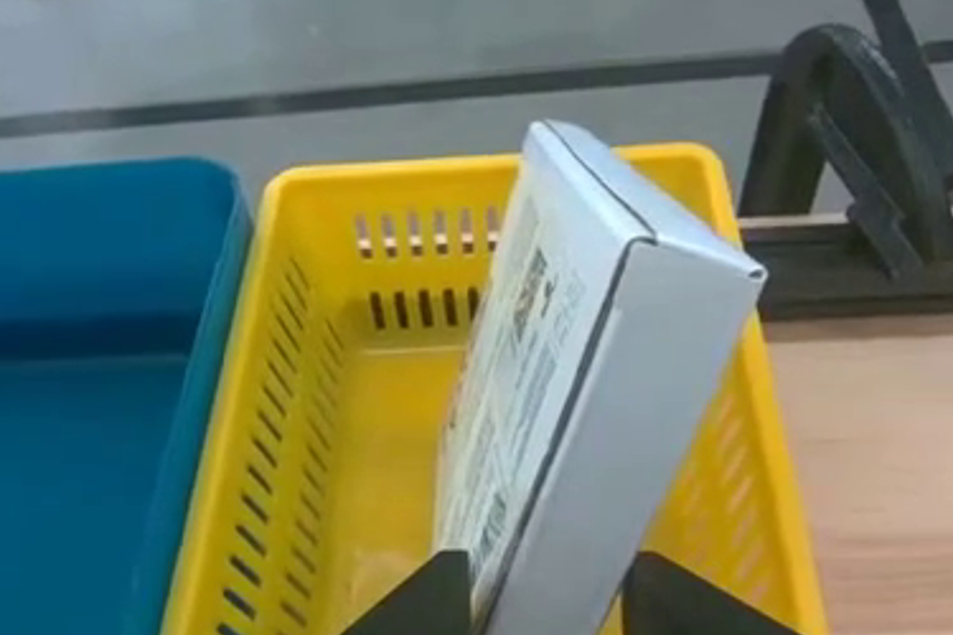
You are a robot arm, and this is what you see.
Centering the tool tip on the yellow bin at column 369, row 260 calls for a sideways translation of 3.7 cm left.
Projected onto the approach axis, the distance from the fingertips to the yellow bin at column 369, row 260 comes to 12.0 cm.
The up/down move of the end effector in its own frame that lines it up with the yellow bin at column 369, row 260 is 2.4 cm up.
